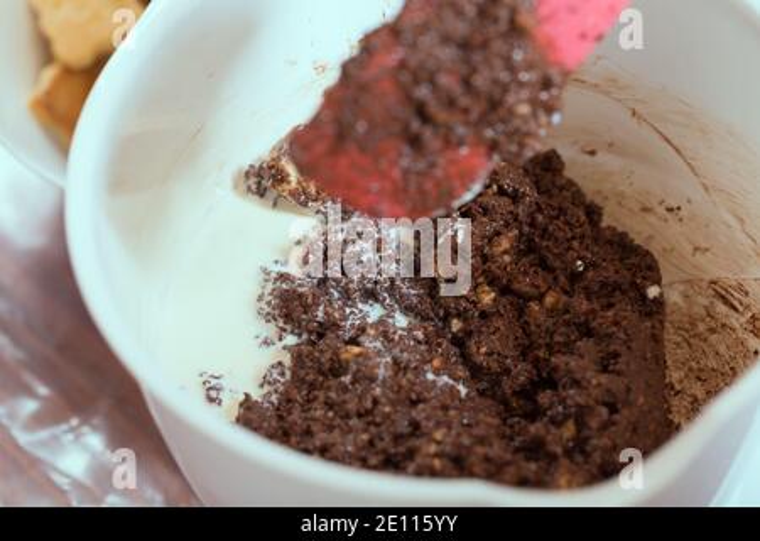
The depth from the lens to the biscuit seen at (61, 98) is 532 millimetres.
